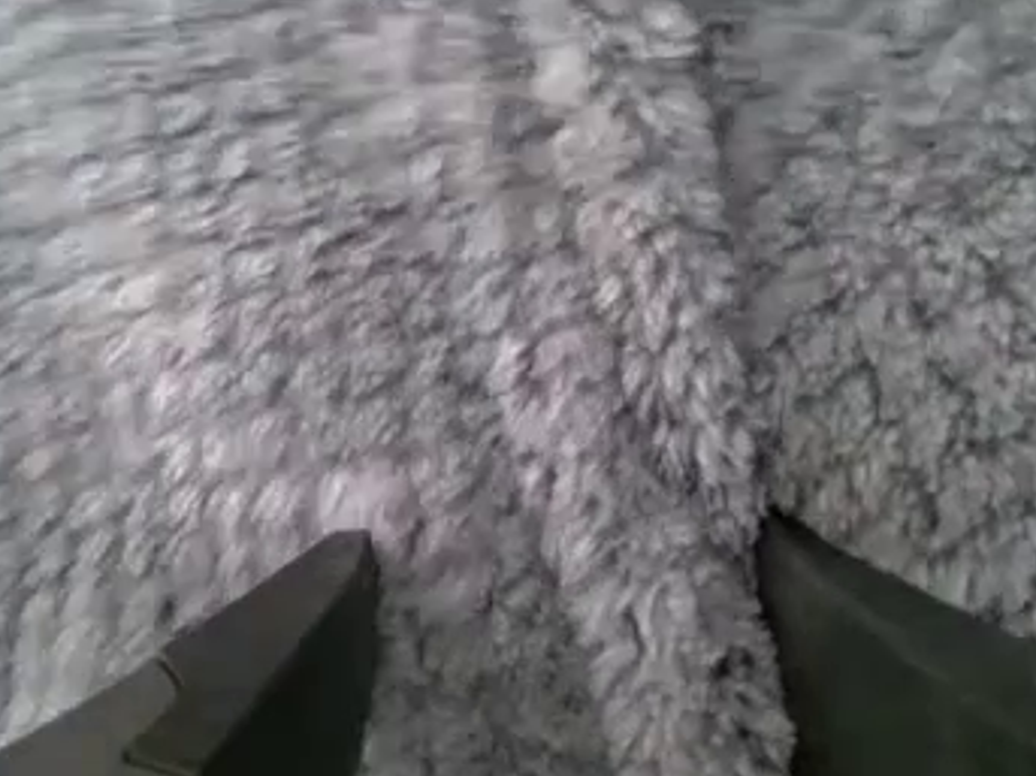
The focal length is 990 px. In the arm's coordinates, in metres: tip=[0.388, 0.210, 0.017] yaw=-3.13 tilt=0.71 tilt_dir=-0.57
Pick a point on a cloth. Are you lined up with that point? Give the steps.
Cloth: at (508, 212)
Going straight down, the gripper lands at: (588, 579)
Gap right in the image ≈ -0.008 m
Gap up in the image ≈ 0.041 m
Image right, in the arm's axes = (cos(yaw), sin(yaw)) = (cos(-3.13), sin(-3.13)) = (-1.000, -0.012)
Image up, in the arm's axes = (-sin(yaw), cos(yaw)) = (0.012, -1.000)
Move = gap right × image right + gap up × image up = -0.008 × (-1.000, -0.012) + 0.041 × (0.012, -1.000) = (0.008, -0.041) m
Target = tip + move = (0.388, 0.210) + (0.008, -0.041) = (0.396, 0.169) m
Distance to move = √(0.008² + (-0.041)²) = 0.042 m
Lined up (within 0.02 m)? 0.042 ≥ 0.02, so no
